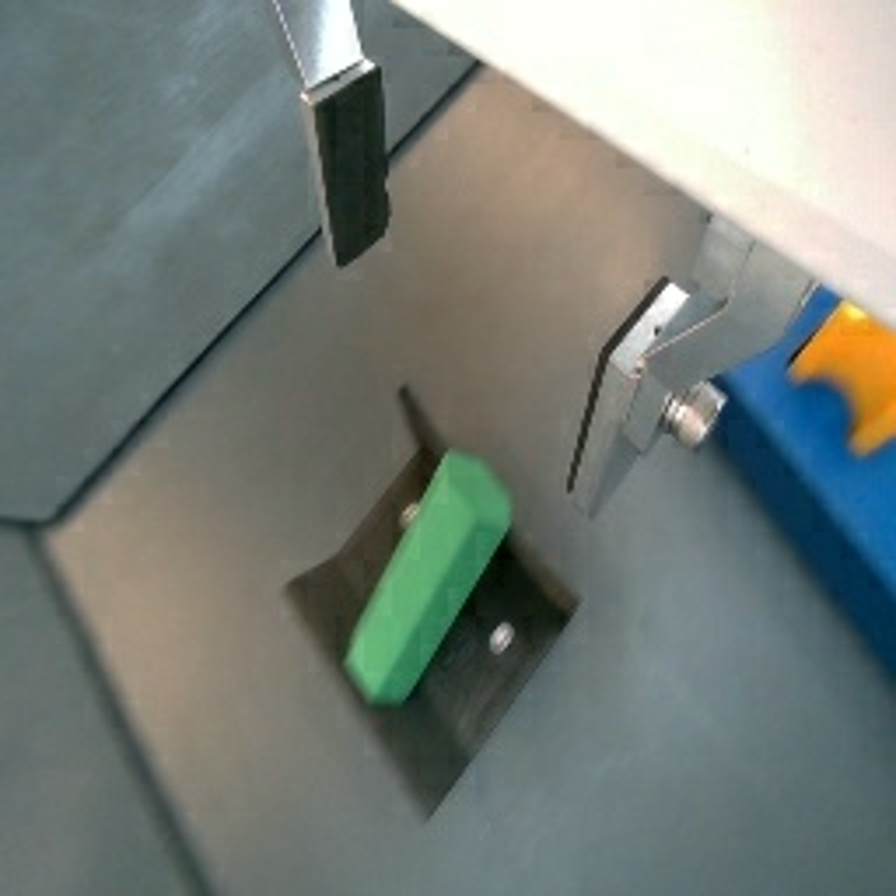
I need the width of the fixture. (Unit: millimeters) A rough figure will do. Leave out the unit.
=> 41
